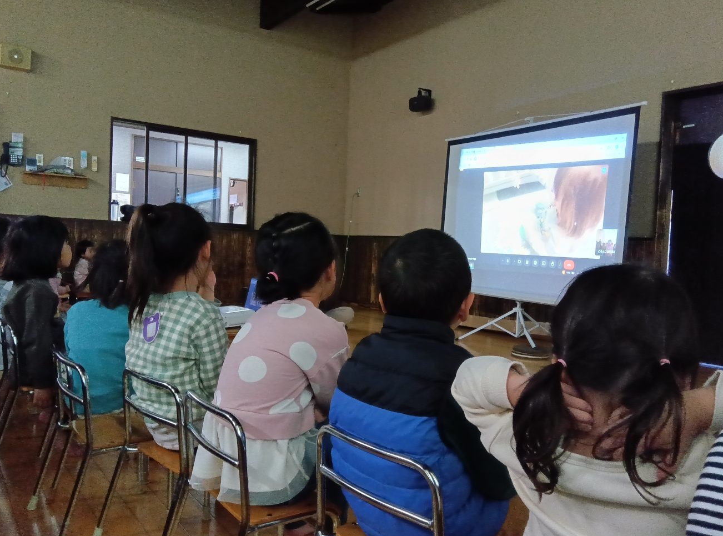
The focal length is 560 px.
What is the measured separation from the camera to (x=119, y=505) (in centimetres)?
208

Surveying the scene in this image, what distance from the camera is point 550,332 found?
2.53ft

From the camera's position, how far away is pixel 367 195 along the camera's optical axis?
19.4 feet

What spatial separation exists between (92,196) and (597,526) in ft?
16.3

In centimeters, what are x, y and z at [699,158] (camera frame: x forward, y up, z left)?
(315, 63, -193)

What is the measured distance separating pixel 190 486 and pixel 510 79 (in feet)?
12.5

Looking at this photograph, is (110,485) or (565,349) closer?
(565,349)

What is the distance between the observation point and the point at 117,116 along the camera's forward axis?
193 inches

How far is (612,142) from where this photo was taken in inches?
120

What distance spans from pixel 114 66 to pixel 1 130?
104 centimetres

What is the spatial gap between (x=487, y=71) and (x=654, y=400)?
4.23m

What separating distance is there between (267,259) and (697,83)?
2.90 metres

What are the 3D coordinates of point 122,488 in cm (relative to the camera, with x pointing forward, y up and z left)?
(223, -87, 94)

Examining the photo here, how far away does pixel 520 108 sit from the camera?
4201 millimetres

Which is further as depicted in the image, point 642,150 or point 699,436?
point 642,150

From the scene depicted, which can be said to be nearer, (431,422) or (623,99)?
(431,422)

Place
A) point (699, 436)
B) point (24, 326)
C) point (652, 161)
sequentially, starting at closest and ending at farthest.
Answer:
1. point (699, 436)
2. point (24, 326)
3. point (652, 161)

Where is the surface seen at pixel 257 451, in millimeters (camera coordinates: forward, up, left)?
(1389, -453, 255)

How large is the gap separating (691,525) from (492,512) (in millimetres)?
523

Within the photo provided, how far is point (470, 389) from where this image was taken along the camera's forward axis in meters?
0.86

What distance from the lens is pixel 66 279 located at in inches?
163

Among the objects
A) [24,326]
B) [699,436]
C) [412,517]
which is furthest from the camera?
[24,326]

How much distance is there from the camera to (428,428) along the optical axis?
3.36 feet
